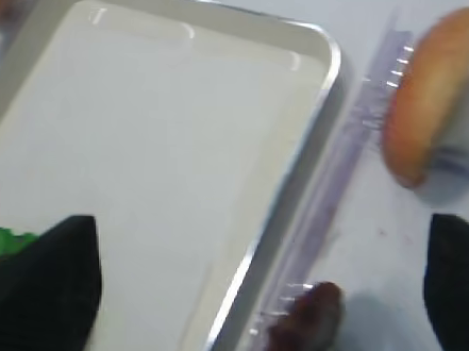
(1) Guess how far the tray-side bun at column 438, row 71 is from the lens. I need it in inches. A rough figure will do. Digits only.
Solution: 9
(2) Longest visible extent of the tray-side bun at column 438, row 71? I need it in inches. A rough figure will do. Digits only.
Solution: 3
